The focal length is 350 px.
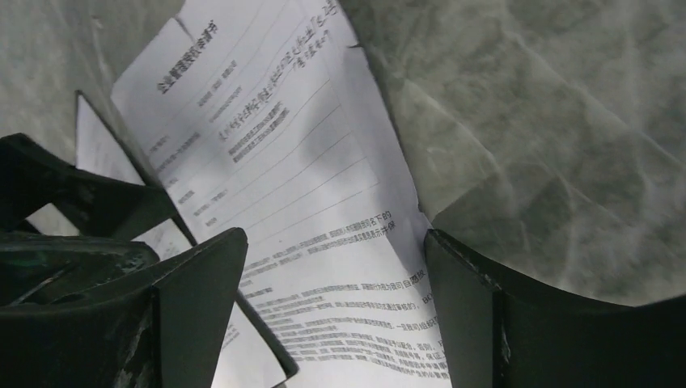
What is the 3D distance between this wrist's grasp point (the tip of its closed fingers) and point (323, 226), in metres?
0.040

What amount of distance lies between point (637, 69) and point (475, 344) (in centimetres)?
8.8

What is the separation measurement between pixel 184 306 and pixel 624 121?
0.137m

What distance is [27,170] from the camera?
0.235 m

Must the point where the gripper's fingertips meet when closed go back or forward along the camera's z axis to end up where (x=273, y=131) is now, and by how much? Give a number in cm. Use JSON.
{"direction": "forward", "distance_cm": 3.7}

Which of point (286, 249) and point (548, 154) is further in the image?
point (286, 249)

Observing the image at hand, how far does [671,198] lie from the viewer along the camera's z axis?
102 mm

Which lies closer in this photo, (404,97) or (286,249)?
(404,97)

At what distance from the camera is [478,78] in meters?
0.121

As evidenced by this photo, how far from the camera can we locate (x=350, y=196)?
0.171m

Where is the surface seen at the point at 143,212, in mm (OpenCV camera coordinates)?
(-154, 15, 261)

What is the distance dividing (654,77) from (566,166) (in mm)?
33

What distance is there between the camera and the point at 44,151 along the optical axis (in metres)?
0.244

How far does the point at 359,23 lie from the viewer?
13.8cm

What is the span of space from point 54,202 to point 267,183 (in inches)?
6.52

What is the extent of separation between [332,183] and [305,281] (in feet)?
0.243

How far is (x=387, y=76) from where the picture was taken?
0.139 meters

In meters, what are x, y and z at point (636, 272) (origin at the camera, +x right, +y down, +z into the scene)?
(0.094, 0.026, 0.114)

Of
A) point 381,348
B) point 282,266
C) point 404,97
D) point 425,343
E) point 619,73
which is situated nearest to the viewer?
point 619,73

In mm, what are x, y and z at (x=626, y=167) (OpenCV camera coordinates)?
(85, -8, 106)

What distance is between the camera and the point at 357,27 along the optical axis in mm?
139

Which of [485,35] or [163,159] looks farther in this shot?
[163,159]

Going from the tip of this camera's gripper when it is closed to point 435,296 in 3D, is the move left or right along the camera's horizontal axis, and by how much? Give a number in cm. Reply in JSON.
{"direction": "right", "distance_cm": 3.9}

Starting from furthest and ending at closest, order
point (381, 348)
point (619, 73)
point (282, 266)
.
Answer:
1. point (282, 266)
2. point (381, 348)
3. point (619, 73)

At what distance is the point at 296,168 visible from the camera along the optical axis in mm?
186

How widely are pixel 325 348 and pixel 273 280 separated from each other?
5.6 centimetres

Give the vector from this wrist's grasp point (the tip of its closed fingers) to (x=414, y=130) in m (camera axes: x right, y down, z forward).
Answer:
(0.032, -0.044, -0.008)
